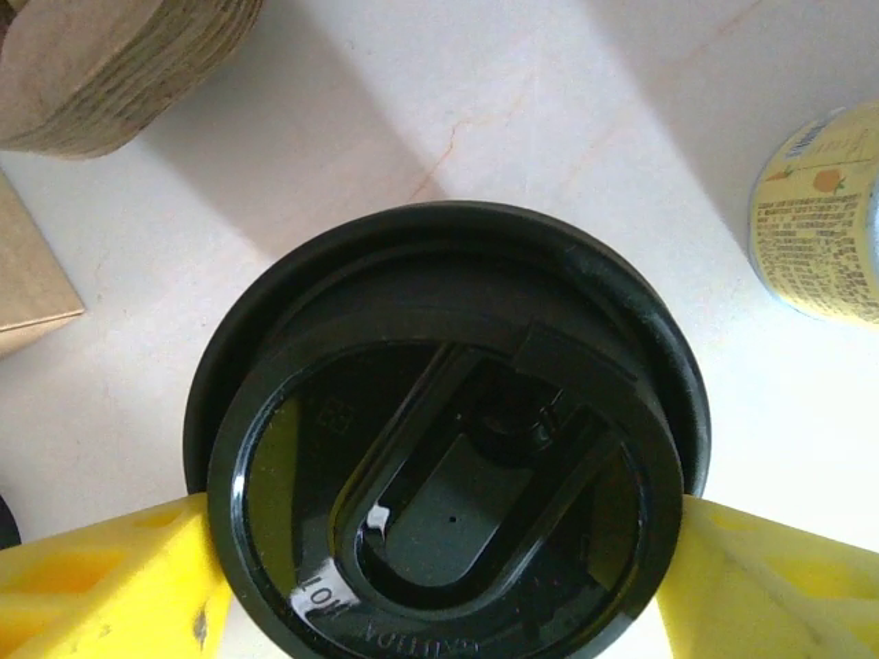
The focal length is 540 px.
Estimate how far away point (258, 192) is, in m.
0.197
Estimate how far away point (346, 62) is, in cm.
18.7
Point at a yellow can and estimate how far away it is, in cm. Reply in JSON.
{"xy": [824, 220], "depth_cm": 14.7}
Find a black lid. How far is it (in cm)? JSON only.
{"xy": [447, 440], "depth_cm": 8.4}
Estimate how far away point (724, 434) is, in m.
0.202
